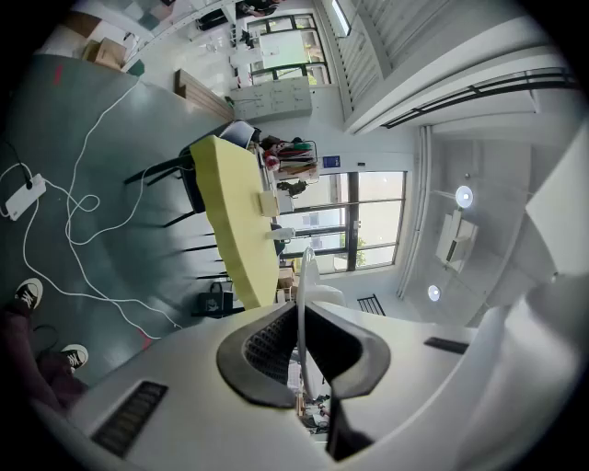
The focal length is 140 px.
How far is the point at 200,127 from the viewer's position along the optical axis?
52.61 inches

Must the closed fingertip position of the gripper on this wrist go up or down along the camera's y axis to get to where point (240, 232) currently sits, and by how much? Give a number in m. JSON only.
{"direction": "up", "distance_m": 0.064}

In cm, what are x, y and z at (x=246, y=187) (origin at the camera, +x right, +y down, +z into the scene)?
(-31.5, -29.6, 82.3)

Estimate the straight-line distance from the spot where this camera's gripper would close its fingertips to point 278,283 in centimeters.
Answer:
417.1

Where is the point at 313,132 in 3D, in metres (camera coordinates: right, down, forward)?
(0.423, -2.554, 3.046)

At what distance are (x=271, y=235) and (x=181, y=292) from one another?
92.6cm

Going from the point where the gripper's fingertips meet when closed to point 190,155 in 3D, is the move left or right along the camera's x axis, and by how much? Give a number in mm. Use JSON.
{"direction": "left", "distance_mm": 517}

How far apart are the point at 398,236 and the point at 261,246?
5308mm

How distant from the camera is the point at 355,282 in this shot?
194.24 inches

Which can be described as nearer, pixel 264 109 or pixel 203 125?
pixel 203 125

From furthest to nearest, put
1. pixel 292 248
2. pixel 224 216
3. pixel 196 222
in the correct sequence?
pixel 292 248 > pixel 196 222 > pixel 224 216

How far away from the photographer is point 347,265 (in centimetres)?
500.0

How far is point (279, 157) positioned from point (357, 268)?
15.216 feet

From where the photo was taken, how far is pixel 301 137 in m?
3.104

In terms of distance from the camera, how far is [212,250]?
1466 millimetres

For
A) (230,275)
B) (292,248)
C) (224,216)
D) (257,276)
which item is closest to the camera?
(224,216)

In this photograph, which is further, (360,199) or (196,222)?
(360,199)

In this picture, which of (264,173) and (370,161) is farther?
(370,161)

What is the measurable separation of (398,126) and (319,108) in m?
2.257

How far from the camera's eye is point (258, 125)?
2.957m

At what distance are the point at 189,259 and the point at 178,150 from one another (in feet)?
3.646

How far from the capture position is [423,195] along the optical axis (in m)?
3.246

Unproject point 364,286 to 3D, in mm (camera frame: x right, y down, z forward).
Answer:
(2704, 2077, 5014)

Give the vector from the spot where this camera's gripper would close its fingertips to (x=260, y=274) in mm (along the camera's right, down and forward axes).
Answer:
(-254, 227, 818)

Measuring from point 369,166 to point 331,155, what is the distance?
1.106 m

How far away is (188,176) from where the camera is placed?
653mm

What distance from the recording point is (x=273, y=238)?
1173mm
